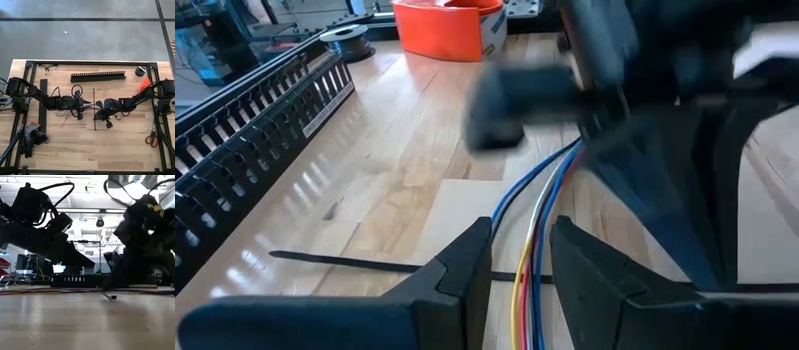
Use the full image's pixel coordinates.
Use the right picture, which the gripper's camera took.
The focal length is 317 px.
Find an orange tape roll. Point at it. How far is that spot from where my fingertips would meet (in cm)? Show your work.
Where the fingertips would meet: at (518, 232), depth ≈ 11.0 cm
Orange tape roll: at (448, 22), depth ≈ 39.2 cm
Forward = object depth - fingertip depth = 39.2 - 11.0 = 28.2 cm
Right of the fingertips ≈ -6.1 cm
Down from the fingertips ≈ -21.2 cm
Total distance = √(forward² + right² + down²) = √(28.2² + (-6.1)² + (-21.2)²) = 35.8 cm
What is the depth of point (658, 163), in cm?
13.1
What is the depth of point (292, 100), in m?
0.274
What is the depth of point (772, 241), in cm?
17.0
